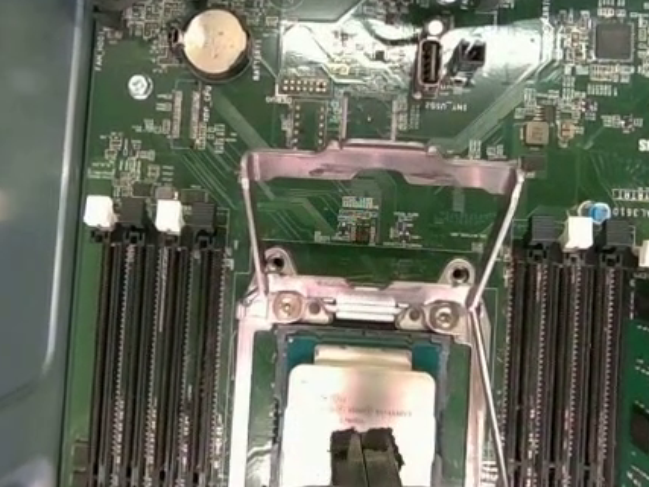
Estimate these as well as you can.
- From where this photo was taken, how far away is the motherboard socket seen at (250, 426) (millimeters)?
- 185 millimeters
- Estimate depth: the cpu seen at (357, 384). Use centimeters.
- 17.7 centimeters
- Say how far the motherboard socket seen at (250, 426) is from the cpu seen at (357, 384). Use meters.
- 0.036 meters
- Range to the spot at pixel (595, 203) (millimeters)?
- 179 millimeters
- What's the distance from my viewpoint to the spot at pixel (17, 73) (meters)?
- 0.151 meters
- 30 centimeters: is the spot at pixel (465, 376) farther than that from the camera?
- no
